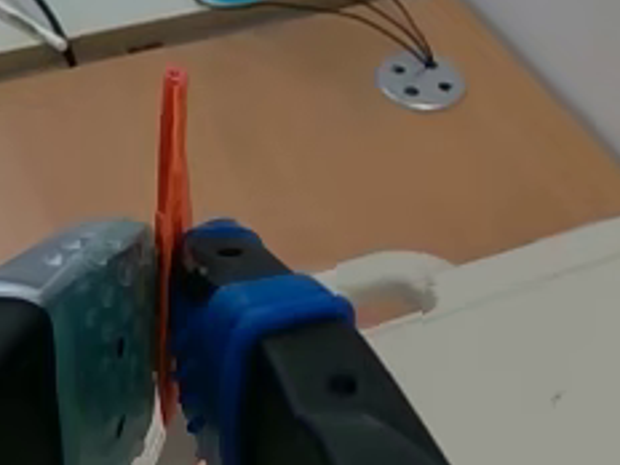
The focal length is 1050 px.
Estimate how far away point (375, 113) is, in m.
0.859
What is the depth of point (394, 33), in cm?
93.4
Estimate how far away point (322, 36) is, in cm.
92.6
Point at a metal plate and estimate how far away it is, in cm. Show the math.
Position in the image: (415, 84)
Edges: (378, 82), (463, 82)
Apparent size = 463 - 378 = 85 px
Physical size ≈ 7.3 cm
Distance from the camera = focal length * physical size / apparent size = 1050 * 7.3 / 85 = 90.2 cm
